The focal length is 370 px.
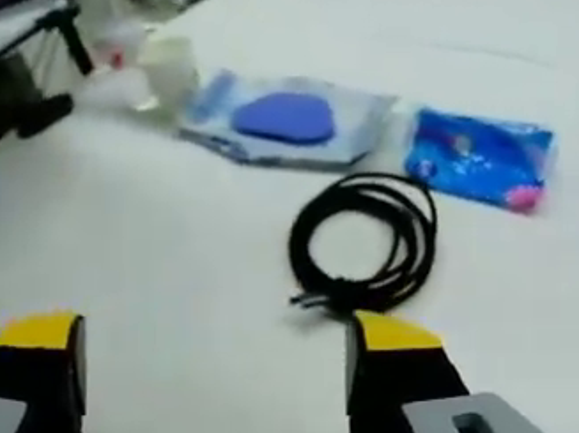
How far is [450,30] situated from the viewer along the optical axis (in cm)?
47.9

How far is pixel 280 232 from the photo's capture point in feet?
0.917

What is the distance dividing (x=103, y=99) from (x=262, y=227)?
0.359 meters

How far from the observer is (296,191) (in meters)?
0.305

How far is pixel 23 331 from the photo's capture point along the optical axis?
0.081 metres

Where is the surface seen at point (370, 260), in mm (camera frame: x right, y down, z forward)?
(56, 31, 252)

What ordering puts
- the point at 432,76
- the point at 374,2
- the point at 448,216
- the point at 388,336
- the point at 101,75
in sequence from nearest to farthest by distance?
1. the point at 388,336
2. the point at 448,216
3. the point at 432,76
4. the point at 101,75
5. the point at 374,2

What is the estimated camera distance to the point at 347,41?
48.8 cm

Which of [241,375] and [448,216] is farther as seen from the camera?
[448,216]

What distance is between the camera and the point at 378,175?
0.882 ft

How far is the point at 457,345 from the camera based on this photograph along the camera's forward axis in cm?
20.2

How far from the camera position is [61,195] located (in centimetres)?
33.8

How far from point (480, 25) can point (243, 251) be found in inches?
20.06

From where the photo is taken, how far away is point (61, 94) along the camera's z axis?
1.529 ft

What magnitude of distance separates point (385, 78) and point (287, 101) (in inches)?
4.97

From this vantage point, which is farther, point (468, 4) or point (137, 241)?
point (468, 4)

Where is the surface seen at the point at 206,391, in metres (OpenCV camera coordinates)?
(-0.043, 0.105, 0.201)

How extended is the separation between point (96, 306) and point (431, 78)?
408mm

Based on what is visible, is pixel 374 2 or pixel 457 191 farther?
pixel 374 2

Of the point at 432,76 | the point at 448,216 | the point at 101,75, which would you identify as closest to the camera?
the point at 448,216

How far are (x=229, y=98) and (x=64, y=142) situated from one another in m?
0.225

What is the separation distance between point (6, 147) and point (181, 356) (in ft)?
1.455

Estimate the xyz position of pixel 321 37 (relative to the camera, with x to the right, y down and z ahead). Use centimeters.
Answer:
(5.6, -25.9, 51.2)
